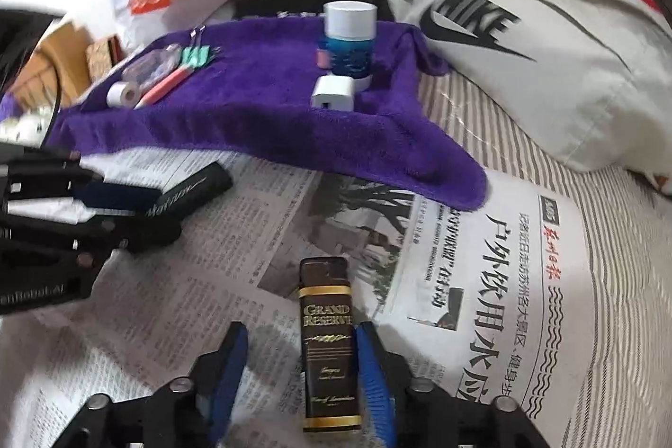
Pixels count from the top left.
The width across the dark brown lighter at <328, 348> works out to 2.1 centimetres.
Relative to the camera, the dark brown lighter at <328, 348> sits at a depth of 11.0 centimetres.
